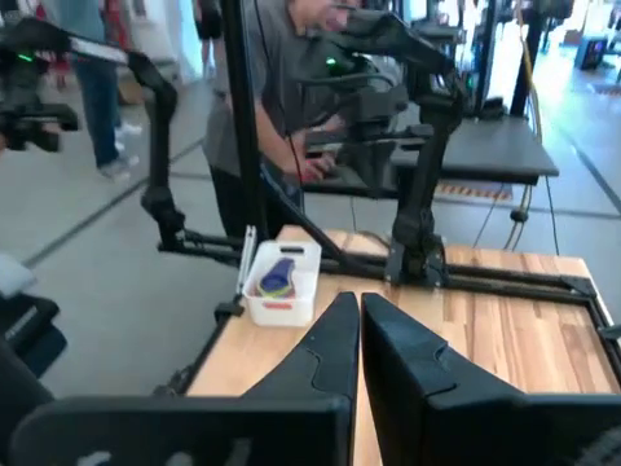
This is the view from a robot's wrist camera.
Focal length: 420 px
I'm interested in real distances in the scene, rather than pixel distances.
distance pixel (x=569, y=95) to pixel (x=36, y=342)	6.03 metres
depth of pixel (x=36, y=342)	1.18 metres
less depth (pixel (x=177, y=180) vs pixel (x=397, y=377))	pixel (x=397, y=377)
